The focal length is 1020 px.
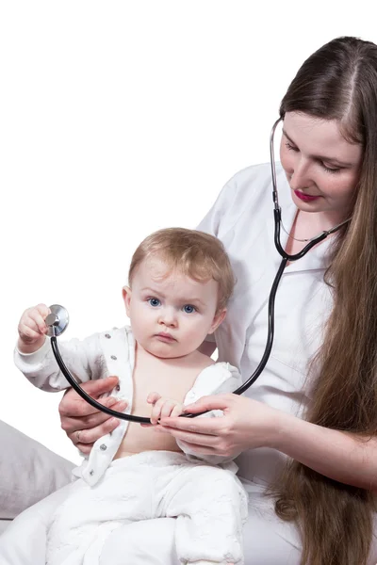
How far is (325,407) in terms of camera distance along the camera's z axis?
2.24 meters

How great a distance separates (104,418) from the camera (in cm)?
227

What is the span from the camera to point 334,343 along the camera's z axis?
2225mm

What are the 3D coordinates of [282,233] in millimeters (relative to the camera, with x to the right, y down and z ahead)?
(224, -118, 2436)

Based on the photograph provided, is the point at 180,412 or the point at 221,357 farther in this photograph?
the point at 221,357

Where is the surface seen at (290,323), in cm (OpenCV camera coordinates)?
(23, 9, 230)

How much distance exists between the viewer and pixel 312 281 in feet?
7.67

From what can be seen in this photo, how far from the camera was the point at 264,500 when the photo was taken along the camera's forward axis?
2262 mm

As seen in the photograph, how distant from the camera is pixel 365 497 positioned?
7.53 feet

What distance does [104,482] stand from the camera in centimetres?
215

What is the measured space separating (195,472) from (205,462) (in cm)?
6

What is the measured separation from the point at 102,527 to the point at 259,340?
56cm

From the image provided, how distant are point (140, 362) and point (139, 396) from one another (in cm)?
8

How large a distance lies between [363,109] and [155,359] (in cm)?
70

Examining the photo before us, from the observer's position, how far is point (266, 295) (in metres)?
2.37

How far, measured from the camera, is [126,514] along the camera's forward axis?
211 centimetres

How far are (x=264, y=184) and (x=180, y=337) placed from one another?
0.55m

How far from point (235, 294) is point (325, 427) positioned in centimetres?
39

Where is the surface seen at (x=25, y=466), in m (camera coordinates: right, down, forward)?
(-0.44, 0.50, 2.74)

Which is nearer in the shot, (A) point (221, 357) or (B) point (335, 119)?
(B) point (335, 119)
